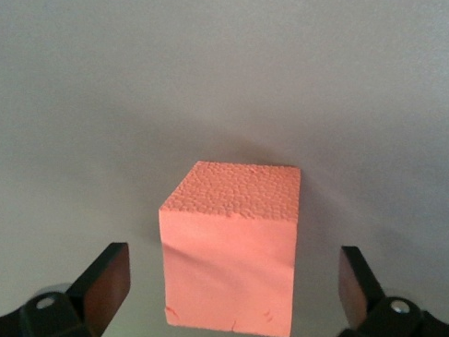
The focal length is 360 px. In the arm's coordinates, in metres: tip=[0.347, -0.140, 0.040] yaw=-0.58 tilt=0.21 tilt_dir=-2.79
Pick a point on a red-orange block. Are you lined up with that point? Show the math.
Red-orange block: pixel (229, 258)
Going straight down, the gripper lands at: (234, 263)
Offset right in the picture ~ -0.001 m
Offset up in the picture ~ 0.009 m
Picture right, in the arm's axes = (cos(yaw), sin(yaw)) = (cos(-0.58), sin(-0.58)) = (0.836, -0.548)
Picture up, in the arm's axes = (-sin(yaw), cos(yaw)) = (0.548, 0.836)
Move = offset right * picture right + offset up * picture up = -0.001 * (0.836, -0.548) + 0.009 * (0.548, 0.836) = (0.004, 0.008) m
Target = tip + move = (0.347, -0.140) + (0.004, 0.008) = (0.351, -0.132) m
Length of the move = sqrt(0.004**2 + 0.008**2) = 0.009 m
Lined up (within 0.02 m)? 0.009 < 0.02, so yes
